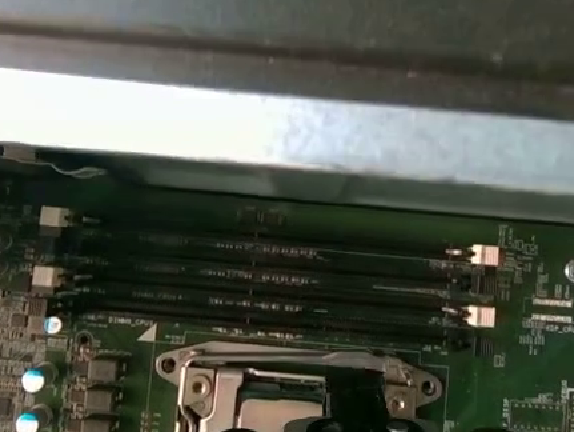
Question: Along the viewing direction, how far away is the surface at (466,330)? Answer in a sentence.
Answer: The camera is separated from the surface at (466,330) by 18.9 cm.

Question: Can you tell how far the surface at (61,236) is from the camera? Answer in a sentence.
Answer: The surface at (61,236) is at a depth of 18.3 cm.

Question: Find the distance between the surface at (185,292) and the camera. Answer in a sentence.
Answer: Looking through the camera, the surface at (185,292) is about 19.6 cm away.

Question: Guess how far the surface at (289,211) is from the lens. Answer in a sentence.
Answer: The surface at (289,211) sits 19.5 cm from the camera.

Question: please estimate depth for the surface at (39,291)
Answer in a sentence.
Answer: The distance between the lens and the surface at (39,291) is 18.2 cm.

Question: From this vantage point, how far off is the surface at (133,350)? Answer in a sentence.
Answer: From where the picture was taken, the surface at (133,350) is about 19.6 cm away.

